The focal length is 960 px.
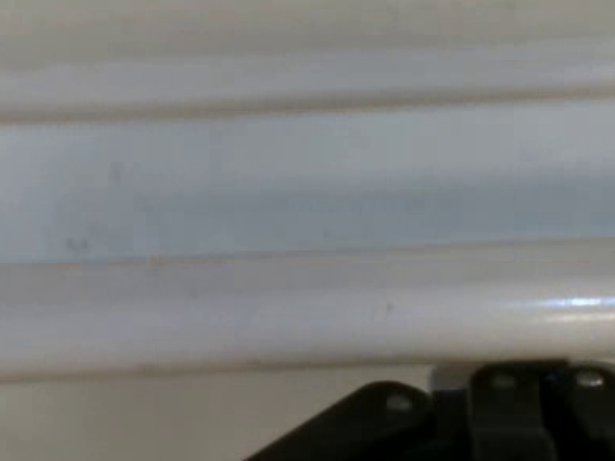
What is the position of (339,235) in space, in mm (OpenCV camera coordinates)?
(11, 2, 312)

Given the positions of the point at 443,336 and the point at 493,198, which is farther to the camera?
the point at 493,198

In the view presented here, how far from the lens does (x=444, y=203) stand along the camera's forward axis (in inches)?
12.32

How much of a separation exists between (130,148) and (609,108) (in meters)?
0.16

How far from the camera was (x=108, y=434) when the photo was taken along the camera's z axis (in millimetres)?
273

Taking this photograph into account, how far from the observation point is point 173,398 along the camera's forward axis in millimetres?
277

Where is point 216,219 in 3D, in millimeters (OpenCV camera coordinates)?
(-30, -4, 316)

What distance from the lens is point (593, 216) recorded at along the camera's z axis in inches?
12.12

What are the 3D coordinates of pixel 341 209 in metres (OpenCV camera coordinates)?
(0.011, -0.007, 0.315)

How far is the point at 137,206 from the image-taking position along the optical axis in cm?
31.9

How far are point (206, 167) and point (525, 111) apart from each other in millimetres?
109

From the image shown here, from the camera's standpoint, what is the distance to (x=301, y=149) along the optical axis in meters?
0.32

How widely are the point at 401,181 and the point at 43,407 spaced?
0.13 metres

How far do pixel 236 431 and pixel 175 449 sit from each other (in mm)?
17

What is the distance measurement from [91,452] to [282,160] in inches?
4.37

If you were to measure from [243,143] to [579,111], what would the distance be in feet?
0.38

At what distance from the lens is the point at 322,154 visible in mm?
322

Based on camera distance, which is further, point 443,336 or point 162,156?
point 162,156

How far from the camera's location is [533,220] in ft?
1.01

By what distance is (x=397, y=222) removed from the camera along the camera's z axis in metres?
0.31
